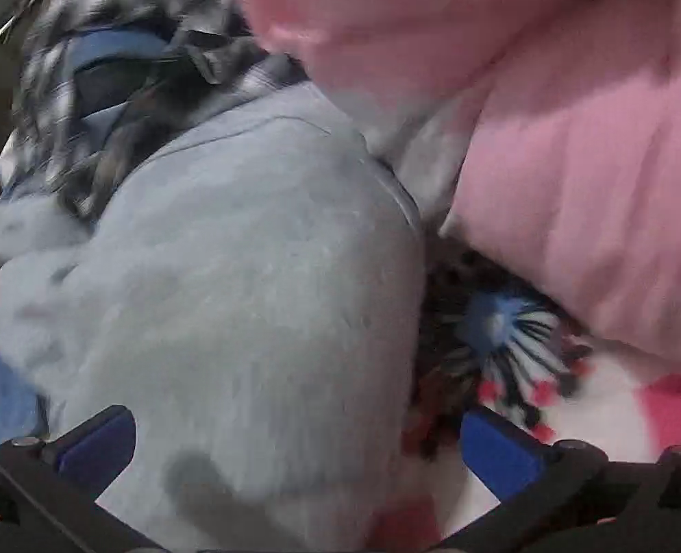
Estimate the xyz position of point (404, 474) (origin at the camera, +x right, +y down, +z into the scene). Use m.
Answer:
(0.028, 0.083, 0.205)

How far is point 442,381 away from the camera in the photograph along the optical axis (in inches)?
8.69

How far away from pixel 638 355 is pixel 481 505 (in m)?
0.088

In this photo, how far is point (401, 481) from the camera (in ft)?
0.666

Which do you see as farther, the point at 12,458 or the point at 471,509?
the point at 471,509

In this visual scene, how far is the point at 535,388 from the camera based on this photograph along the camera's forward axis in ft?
0.652

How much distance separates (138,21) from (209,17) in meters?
0.058

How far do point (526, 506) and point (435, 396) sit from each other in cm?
15.0

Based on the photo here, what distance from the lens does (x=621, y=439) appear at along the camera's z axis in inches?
6.54

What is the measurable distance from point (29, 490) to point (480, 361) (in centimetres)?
18.9

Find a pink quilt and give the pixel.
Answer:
[596, 109]

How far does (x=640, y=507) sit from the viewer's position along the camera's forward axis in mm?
65

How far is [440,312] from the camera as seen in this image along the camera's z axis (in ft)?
0.775

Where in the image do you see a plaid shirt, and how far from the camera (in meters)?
(123, 6), 0.349 meters

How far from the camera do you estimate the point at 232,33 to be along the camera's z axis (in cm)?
34.7

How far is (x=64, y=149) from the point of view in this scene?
1.081 feet

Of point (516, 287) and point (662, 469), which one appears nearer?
point (662, 469)

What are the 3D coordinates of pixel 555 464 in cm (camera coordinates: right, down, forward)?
(4.2, 3.5, 8.7)
